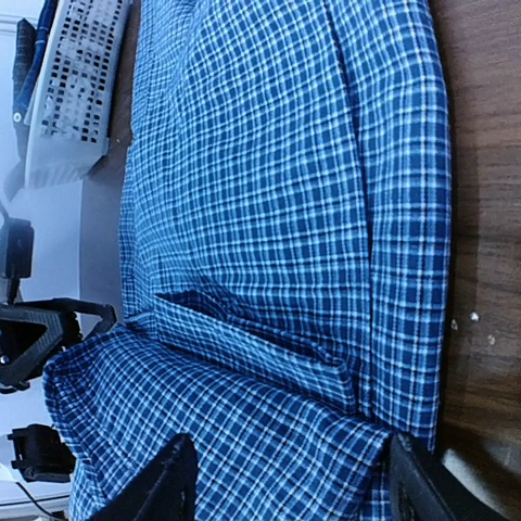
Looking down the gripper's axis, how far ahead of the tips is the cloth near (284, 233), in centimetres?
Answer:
6.1 centimetres from the fingertips.
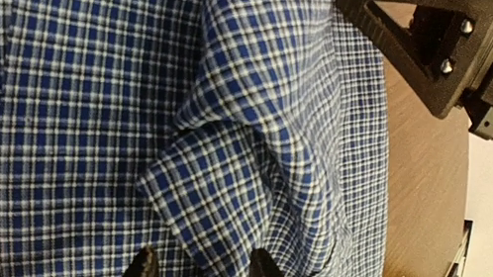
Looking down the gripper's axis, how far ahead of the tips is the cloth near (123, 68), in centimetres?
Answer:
4.3 centimetres from the fingertips.
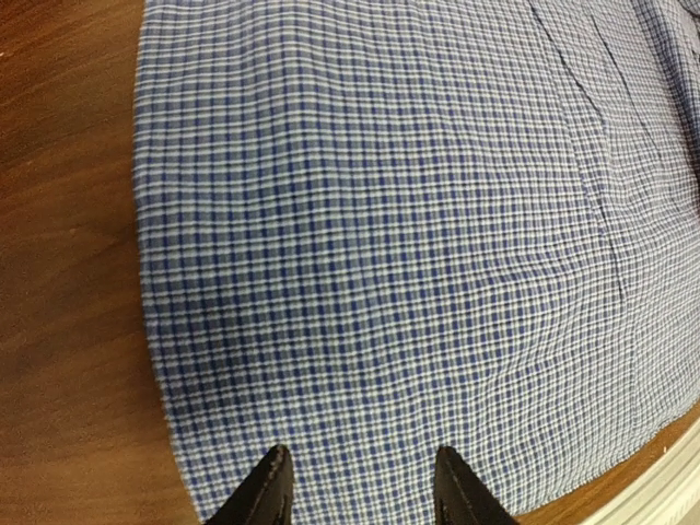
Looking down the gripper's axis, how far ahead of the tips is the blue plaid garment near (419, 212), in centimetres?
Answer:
10.4 centimetres from the fingertips.
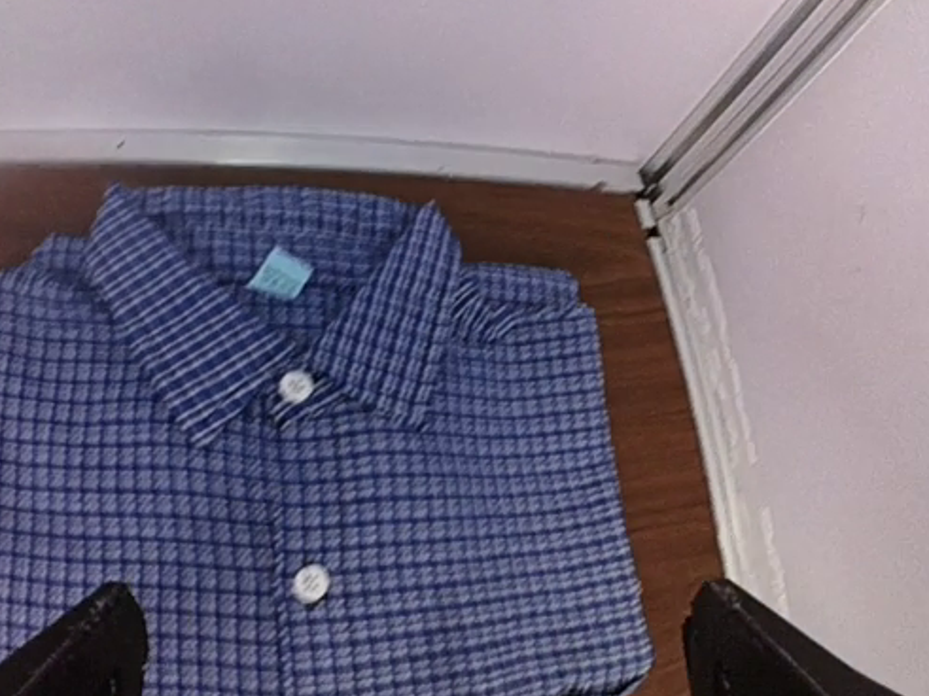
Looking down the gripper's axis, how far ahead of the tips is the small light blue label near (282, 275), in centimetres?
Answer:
18.4 centimetres from the fingertips.
